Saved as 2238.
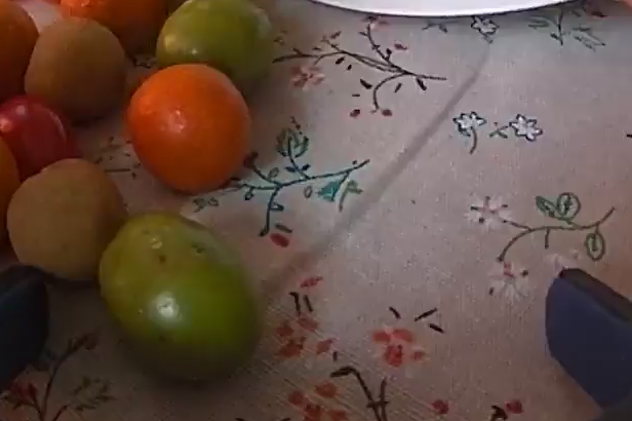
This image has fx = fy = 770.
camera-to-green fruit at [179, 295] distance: 131 millimeters
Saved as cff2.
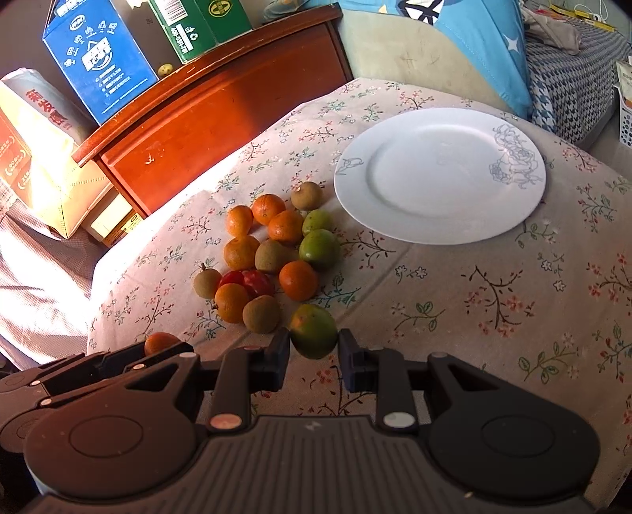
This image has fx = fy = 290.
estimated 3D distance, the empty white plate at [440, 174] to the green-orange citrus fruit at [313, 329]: 194 millimeters
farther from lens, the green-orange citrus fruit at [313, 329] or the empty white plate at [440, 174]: The empty white plate
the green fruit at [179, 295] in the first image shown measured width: 34 millimeters
